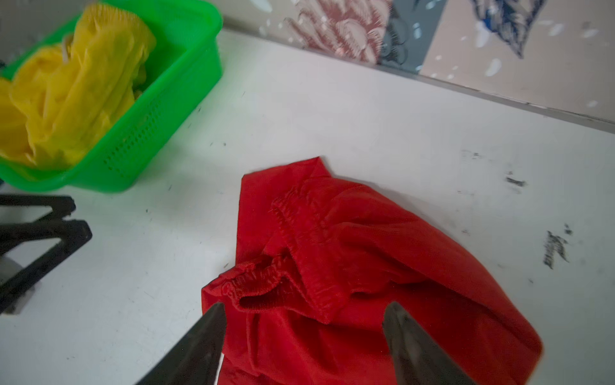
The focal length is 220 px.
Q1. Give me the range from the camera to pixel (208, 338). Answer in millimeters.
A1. 77 mm

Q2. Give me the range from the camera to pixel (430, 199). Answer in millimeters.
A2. 317 mm

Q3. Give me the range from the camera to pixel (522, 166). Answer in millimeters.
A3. 328 mm

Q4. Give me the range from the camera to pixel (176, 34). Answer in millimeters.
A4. 446 mm

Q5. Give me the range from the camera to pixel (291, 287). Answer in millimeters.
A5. 235 mm

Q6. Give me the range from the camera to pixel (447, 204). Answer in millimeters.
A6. 312 mm

